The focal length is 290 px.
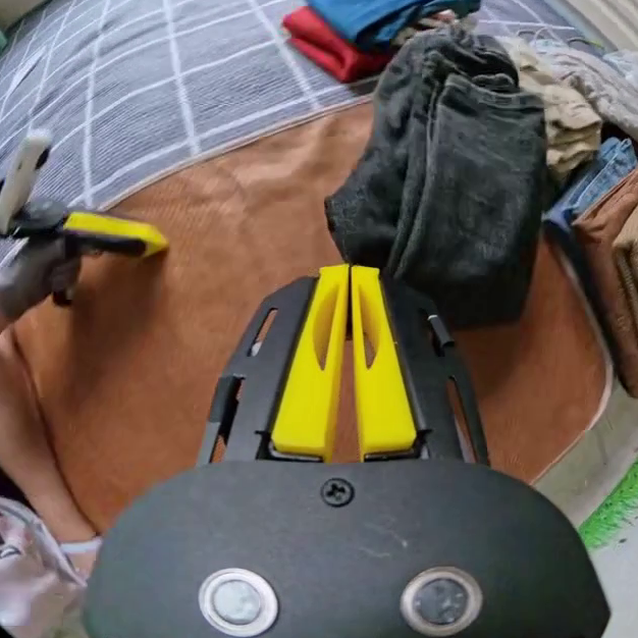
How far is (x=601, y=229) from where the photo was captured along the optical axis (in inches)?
9.03

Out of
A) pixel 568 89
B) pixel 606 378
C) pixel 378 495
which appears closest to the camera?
pixel 378 495

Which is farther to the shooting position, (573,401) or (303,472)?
(573,401)

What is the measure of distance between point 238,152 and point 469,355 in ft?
1.296

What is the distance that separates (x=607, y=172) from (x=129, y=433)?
770 mm

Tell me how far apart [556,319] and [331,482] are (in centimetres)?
43.5

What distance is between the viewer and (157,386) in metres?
0.319

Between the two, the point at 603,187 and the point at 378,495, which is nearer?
the point at 378,495

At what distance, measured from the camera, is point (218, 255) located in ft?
1.083

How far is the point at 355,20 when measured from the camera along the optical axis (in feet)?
0.887

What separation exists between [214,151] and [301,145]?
0.398 ft

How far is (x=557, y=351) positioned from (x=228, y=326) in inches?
17.60

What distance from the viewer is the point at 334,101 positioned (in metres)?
0.340

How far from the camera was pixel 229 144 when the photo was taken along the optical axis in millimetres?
339

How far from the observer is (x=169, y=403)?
0.318 metres

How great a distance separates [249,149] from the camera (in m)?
0.338

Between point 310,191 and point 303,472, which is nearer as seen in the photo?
point 303,472

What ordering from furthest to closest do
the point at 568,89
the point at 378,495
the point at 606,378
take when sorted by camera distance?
the point at 606,378, the point at 568,89, the point at 378,495

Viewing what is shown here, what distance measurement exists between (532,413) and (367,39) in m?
0.594

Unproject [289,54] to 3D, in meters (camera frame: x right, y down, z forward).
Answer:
(-0.066, -0.431, 0.346)

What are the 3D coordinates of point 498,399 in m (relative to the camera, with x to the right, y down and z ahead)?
(0.228, 0.112, 0.321)

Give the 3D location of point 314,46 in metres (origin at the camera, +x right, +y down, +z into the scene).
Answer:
(-0.025, -0.436, 0.330)

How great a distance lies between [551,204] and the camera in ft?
1.016
